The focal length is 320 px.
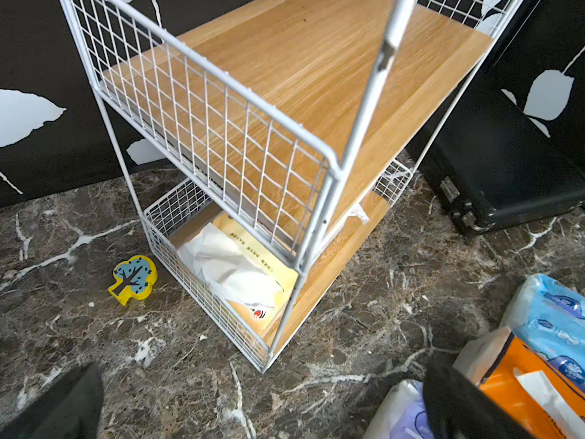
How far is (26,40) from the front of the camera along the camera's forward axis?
0.307 metres

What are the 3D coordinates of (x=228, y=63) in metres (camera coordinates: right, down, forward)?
(-0.049, -0.110, 0.233)

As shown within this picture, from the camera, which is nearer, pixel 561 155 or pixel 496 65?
pixel 561 155

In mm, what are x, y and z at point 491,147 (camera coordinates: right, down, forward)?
(314, -109, 529)

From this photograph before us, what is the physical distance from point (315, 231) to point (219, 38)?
0.188 m

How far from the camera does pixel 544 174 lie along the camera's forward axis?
0.514m

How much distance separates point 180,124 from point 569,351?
1.545ft

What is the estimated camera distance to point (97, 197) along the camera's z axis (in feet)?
1.429

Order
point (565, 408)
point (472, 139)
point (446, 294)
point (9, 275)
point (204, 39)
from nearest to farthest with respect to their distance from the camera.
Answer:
point (204, 39), point (565, 408), point (9, 275), point (446, 294), point (472, 139)

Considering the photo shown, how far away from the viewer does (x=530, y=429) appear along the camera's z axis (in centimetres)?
31.5

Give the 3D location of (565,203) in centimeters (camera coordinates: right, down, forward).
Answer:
(40.3, -2.4, 50.7)

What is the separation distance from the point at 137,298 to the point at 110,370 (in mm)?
73

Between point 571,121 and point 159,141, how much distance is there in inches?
30.17

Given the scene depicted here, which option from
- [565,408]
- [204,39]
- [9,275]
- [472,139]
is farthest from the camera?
[472,139]

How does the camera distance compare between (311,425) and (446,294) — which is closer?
(311,425)

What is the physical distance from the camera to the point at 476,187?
0.479 m

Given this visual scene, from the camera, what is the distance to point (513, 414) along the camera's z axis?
0.320 meters

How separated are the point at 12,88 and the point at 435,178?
590 millimetres

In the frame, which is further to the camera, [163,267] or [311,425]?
[163,267]

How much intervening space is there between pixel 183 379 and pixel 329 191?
0.305 metres

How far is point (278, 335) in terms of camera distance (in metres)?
0.261

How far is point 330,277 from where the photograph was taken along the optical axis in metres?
0.422

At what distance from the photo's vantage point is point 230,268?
1.077ft
